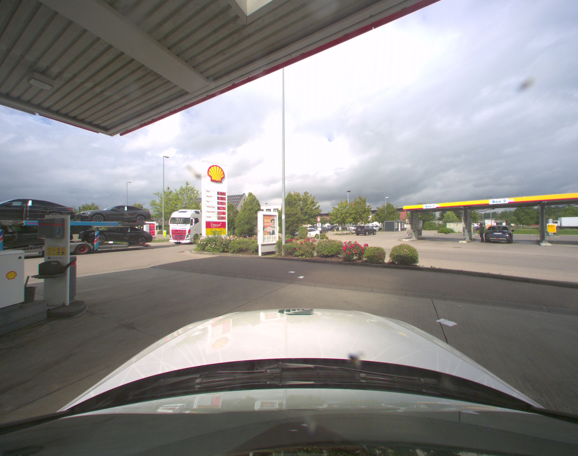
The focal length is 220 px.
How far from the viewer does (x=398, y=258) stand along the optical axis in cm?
827

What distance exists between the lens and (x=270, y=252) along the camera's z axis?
14.7 metres

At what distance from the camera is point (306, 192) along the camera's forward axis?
33506mm

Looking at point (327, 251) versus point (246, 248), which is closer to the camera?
point (327, 251)

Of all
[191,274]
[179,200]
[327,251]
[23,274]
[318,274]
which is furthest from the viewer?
[179,200]

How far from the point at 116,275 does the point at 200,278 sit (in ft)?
11.6

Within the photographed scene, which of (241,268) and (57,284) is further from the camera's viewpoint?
(241,268)

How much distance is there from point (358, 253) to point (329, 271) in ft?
8.21

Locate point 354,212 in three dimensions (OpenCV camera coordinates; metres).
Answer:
(11.72, -2.59, 41.31)

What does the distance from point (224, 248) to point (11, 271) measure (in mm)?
11247

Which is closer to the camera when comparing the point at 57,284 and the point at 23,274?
the point at 23,274

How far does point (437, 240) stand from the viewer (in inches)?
926

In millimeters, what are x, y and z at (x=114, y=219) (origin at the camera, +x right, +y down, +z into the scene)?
(-13927, -573, 16830)

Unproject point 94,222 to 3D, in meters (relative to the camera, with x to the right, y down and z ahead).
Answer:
(-14.26, -0.31, 15.53)

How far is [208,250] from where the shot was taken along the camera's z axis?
14772mm

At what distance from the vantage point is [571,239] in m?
22.0

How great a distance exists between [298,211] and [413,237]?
13403mm

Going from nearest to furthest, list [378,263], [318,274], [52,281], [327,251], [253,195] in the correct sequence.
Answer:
[52,281] < [318,274] < [378,263] < [327,251] < [253,195]

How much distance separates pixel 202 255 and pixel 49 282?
10028 mm

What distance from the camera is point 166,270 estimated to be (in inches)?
351

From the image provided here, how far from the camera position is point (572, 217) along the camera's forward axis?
5941 centimetres

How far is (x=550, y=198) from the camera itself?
617 inches

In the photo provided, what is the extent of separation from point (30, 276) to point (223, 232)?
1464 centimetres
